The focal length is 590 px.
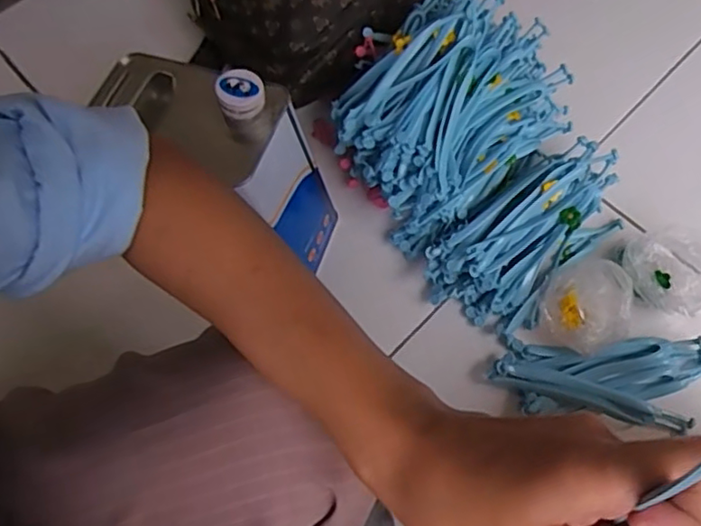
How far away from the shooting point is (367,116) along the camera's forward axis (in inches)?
23.97

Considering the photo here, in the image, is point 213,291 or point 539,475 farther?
point 213,291

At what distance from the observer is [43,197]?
0.265 metres

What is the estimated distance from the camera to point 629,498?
0.184 metres

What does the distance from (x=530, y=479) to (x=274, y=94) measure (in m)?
0.400

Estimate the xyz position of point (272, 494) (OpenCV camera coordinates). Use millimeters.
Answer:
(-32, 99, 275)

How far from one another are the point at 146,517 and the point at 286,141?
1.037 feet

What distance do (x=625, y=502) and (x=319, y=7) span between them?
0.622 meters

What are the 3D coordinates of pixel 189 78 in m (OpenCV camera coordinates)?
(-0.139, -0.164, 0.526)

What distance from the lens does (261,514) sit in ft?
0.919

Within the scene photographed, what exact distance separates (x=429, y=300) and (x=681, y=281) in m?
0.272

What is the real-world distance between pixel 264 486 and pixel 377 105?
0.429 meters

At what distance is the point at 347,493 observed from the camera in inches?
11.01

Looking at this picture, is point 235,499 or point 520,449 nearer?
point 520,449

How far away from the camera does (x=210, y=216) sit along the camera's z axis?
0.291 metres

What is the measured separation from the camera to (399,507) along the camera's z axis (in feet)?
0.753

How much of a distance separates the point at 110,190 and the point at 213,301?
0.067 m

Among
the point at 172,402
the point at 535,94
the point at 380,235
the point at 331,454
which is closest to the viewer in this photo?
the point at 331,454

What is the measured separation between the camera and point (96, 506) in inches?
12.67

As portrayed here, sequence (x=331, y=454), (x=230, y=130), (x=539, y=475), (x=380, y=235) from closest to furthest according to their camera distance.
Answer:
(x=539, y=475), (x=331, y=454), (x=230, y=130), (x=380, y=235)

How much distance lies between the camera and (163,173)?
0.298 metres

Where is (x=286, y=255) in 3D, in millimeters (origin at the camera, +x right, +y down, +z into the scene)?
(-29, -5, 288)
